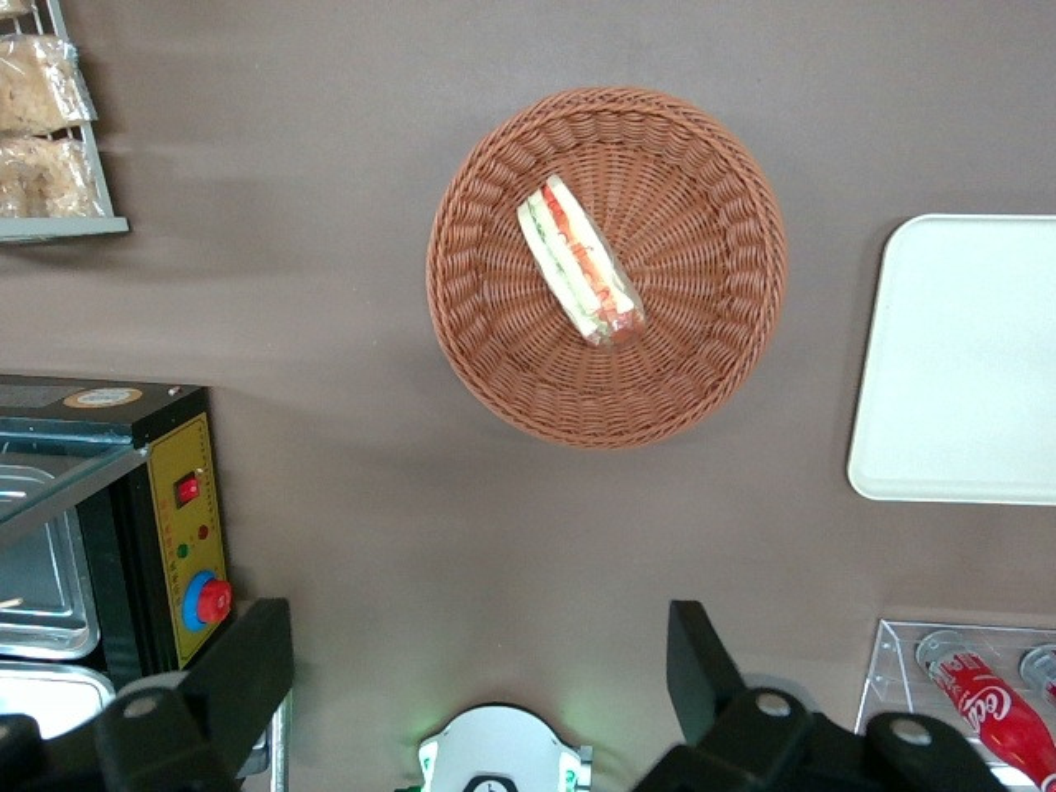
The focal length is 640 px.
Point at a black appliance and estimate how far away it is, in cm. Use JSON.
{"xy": [167, 528], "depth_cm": 57.5}
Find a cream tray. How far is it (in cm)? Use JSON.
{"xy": [972, 365], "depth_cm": 57.9}
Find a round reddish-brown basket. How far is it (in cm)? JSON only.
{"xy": [495, 365], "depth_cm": 58.0}
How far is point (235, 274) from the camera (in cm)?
59.8
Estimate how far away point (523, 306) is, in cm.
57.8
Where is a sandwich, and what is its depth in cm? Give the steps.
Location: (576, 266)
Endpoints: (546, 283), (606, 248)
Span in pixels = √((606 - 546)² + (283 - 248)²) = 69 px
Actual span ≈ 5.1 cm
Distance from the camera = focal length · actual span / span in pixels = 640 · 5.1 / 69 = 47.3 cm
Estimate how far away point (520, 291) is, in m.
0.57
